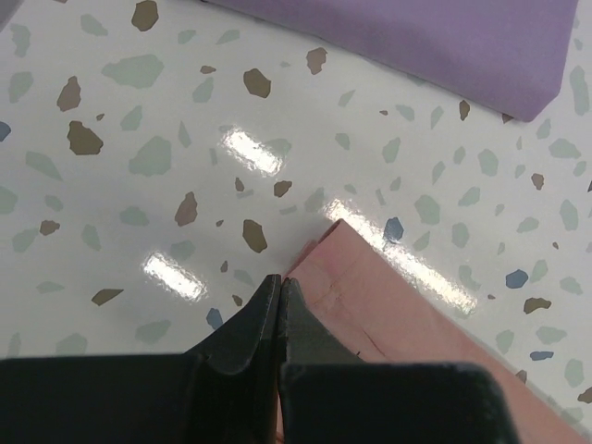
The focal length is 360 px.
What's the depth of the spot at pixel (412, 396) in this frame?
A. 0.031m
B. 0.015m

A

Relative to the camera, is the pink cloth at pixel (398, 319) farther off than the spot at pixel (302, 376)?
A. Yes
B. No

A

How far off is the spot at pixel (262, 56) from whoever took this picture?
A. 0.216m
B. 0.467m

A

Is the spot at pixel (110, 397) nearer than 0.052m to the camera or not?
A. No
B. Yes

B

